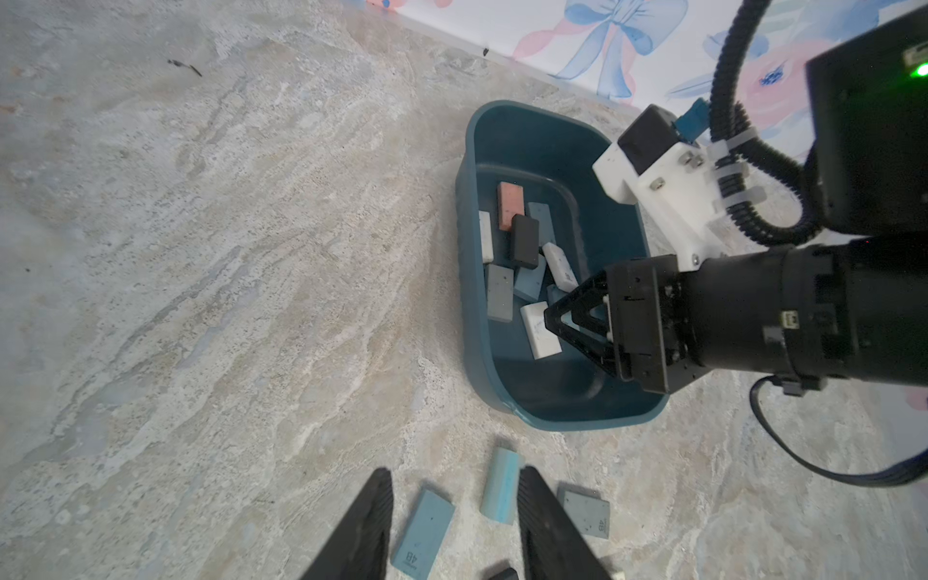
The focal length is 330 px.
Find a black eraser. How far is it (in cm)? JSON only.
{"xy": [523, 224], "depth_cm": 29.5}
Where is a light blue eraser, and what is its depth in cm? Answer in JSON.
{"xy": [498, 506], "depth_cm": 22.6}
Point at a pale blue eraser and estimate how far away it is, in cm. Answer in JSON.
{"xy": [527, 288], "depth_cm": 28.7}
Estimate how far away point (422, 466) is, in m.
0.23
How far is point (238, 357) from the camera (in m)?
0.21
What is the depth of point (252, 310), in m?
0.22
